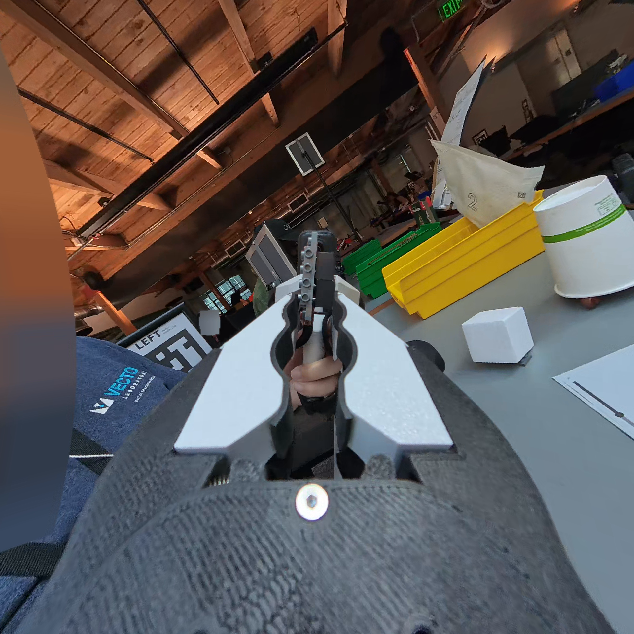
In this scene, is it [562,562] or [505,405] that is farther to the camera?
[505,405]

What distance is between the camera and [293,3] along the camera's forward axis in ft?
10.033

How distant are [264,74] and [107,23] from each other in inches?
62.99

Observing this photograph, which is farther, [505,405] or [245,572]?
[505,405]

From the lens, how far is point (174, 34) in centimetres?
257.4

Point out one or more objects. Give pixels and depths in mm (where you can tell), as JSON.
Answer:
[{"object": "green bin", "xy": [377, 267]}, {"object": "grey studded plate", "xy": [306, 274], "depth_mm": 145}, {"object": "upturned paper cup", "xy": [590, 240], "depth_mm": 282}, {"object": "white cube", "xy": [497, 336], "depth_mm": 294}, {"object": "yellow bin", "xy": [463, 261], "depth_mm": 496}]

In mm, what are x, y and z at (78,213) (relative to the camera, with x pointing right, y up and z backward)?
(-3563, 1541, -3973)

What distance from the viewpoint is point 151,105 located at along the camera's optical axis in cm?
299.2

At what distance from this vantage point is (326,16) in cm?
353.3

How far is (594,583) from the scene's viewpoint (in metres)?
0.143

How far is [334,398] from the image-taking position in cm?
26.3

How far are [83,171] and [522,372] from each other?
479.9 centimetres

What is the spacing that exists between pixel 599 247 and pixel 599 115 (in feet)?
7.411

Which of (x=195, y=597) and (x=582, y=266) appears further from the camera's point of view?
(x=582, y=266)

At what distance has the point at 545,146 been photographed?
2.042 m

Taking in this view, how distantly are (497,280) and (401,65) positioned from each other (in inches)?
225.13

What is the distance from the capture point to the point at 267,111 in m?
4.160

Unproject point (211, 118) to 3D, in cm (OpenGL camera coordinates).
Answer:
(-132.5, 249.7, -335.0)
